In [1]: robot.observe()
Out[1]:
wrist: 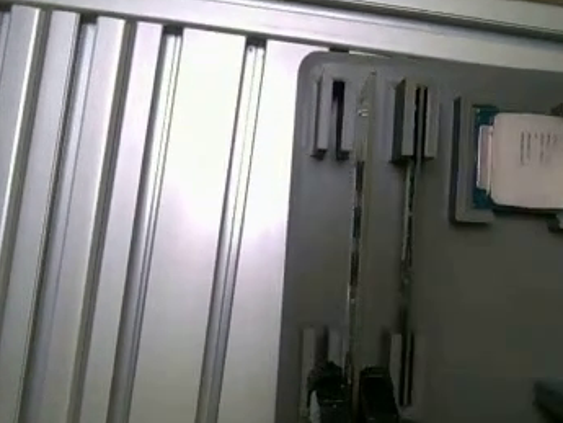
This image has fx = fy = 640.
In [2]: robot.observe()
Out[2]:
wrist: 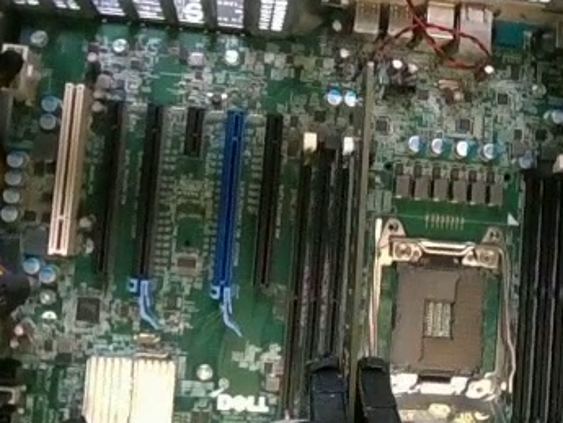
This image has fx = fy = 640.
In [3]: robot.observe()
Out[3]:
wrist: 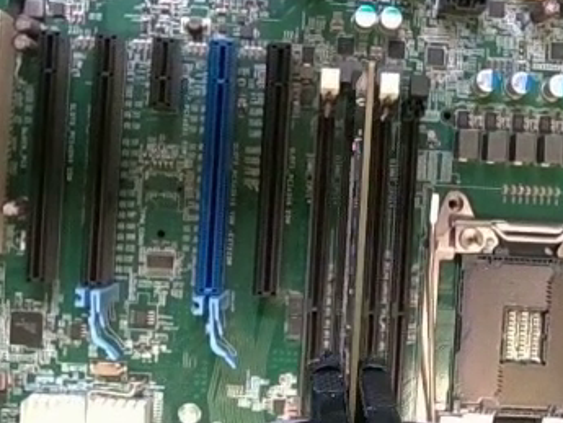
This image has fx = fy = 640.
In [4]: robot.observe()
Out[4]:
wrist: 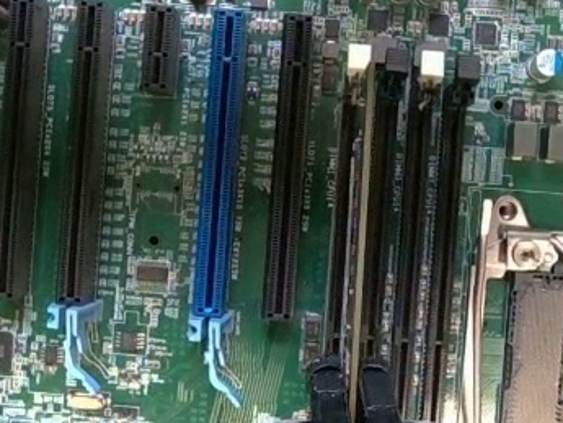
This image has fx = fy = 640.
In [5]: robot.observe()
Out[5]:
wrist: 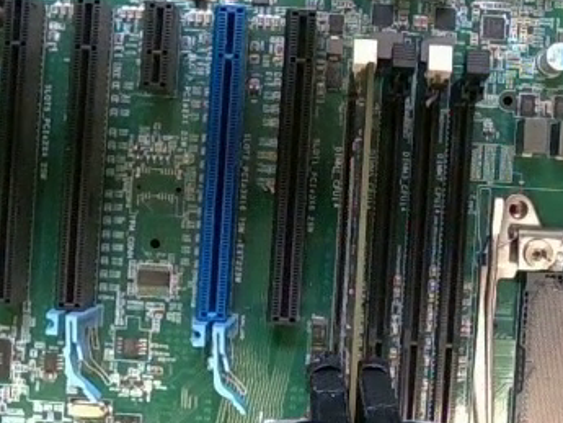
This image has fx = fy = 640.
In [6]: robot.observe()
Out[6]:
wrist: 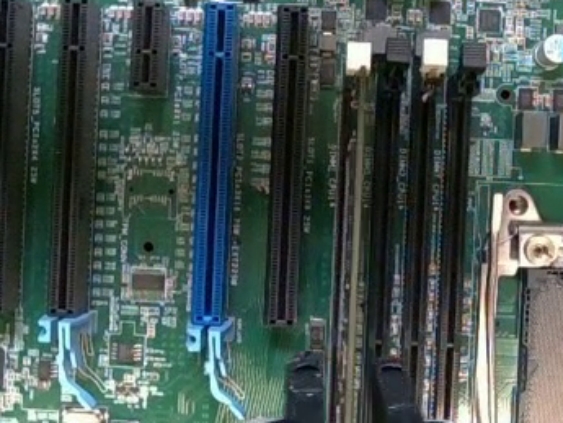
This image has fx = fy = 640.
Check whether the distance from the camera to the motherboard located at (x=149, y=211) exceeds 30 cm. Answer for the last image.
No.
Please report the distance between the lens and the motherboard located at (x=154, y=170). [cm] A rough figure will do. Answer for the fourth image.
20 cm.
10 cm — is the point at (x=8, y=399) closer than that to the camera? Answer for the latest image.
No.
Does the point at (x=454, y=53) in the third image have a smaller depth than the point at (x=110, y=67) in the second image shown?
Yes.
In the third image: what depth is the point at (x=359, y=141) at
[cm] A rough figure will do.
23 cm.
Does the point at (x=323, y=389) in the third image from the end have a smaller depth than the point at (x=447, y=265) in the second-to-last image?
Yes.
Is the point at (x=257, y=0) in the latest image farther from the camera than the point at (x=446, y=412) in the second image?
No.
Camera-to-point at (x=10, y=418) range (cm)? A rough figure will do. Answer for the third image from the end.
20 cm.
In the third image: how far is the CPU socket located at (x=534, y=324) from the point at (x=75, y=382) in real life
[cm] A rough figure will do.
17 cm.
